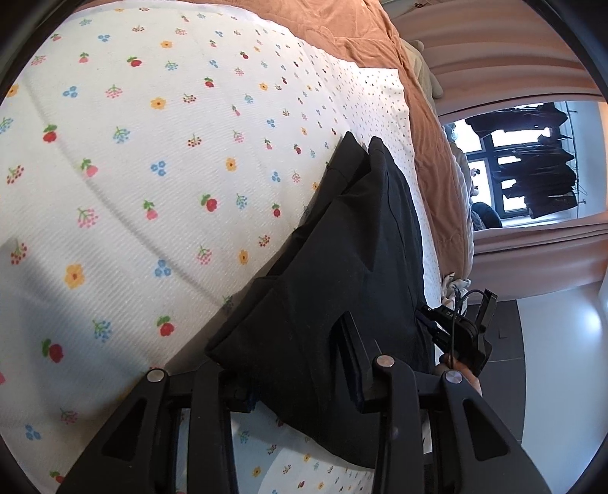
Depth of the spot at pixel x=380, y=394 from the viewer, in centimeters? Around 6.7 cm
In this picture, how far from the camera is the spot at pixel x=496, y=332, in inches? Around 56.2 in
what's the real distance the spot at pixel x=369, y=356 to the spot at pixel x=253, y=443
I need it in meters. Around 0.075 m
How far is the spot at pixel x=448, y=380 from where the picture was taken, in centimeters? Around 6.3 cm
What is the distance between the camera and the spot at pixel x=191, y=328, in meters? Around 0.078 m
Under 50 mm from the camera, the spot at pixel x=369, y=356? No
